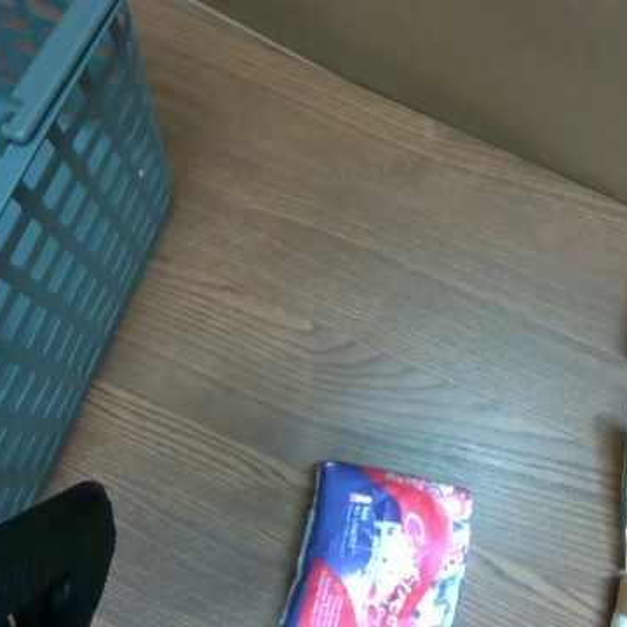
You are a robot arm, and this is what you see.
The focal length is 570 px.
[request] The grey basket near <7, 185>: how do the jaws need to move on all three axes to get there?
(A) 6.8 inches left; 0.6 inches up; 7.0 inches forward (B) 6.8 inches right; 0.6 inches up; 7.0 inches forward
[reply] A
